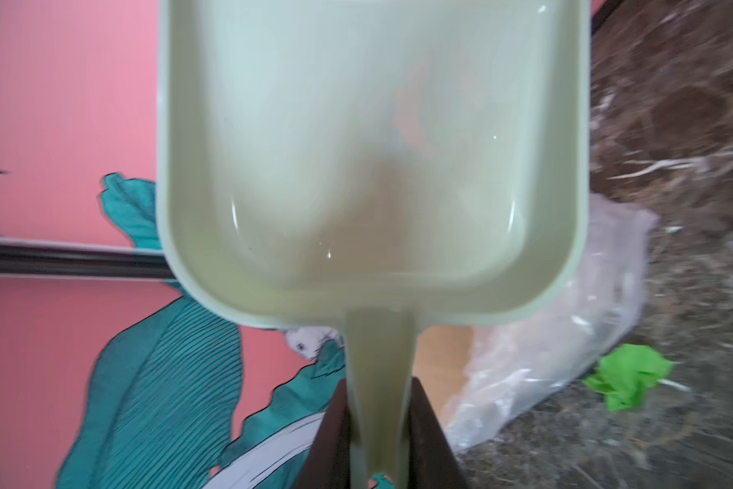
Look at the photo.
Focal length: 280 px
From the fingertips, the distance to the green paper scrap comes to 37.2 cm.
Seen from the wrist camera, the pale green plastic dustpan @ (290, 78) sits off the gripper axis vertically, at 9.0 cm up.
The forward offset of the pale green plastic dustpan from the gripper's fingertips along the approach axis is 4.5 cm.
I need to move sideways to line up with the pale green plastic dustpan, and the move is 2.9 cm left.
